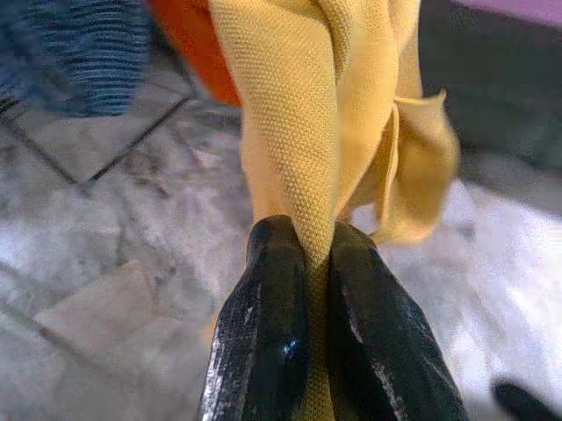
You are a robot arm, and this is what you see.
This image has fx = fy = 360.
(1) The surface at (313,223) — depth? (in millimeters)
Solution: Approx. 71 millimeters.
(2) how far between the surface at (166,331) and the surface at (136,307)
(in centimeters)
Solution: Approx. 10.0 centimeters.
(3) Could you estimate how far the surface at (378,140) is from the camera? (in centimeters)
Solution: Approx. 11.4 centimeters.
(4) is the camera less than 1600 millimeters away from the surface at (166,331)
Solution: Yes.
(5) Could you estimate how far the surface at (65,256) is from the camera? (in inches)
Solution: Approx. 36.9 inches.
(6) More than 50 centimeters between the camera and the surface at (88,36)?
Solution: Yes.
